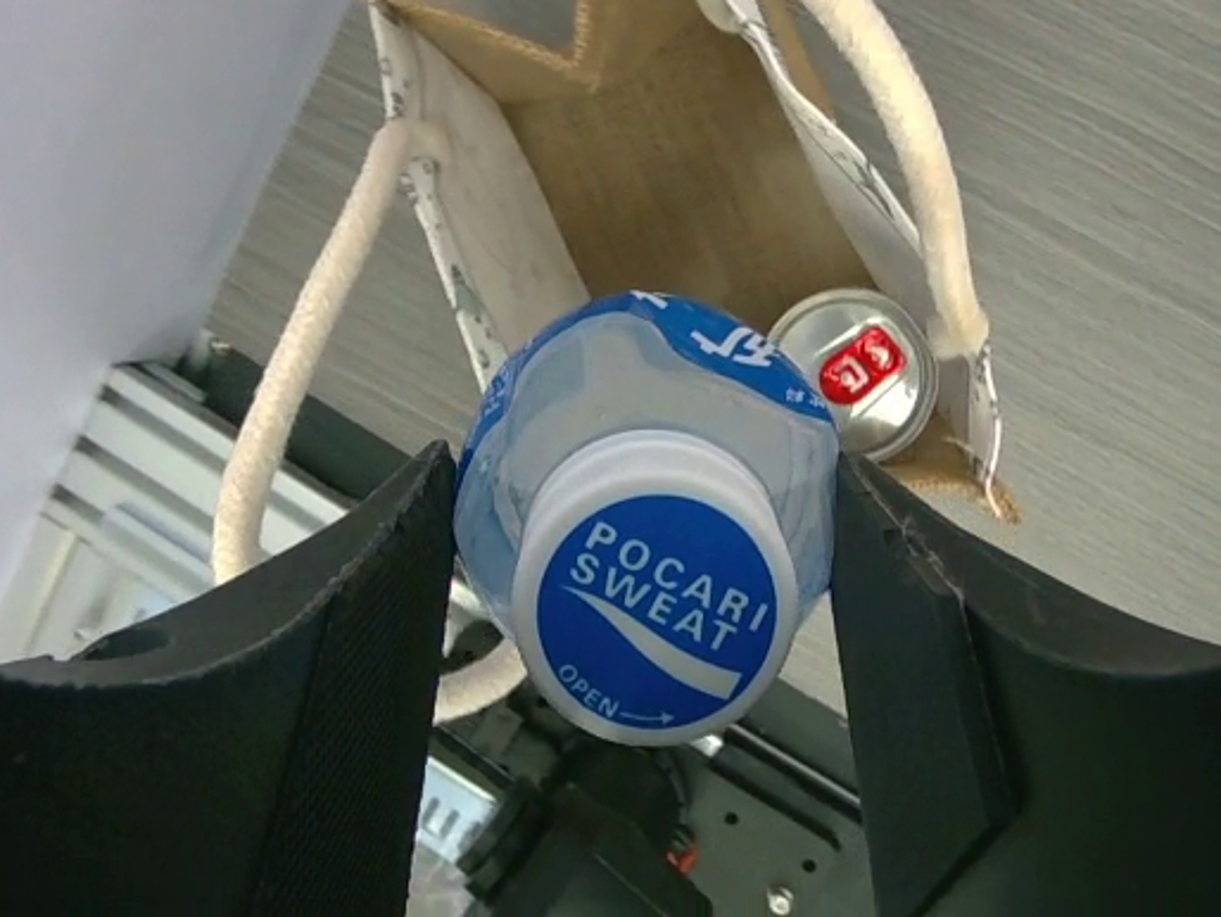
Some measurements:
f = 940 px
Any idea how wide the blue cap near (x=649, y=597) is? Tell me briefly.
=> Just about 34 millimeters.
What's the distance to the tan canvas bag near (x=625, y=169) from the camera position? Answer in a sentence.
=> It's 402 millimeters away.
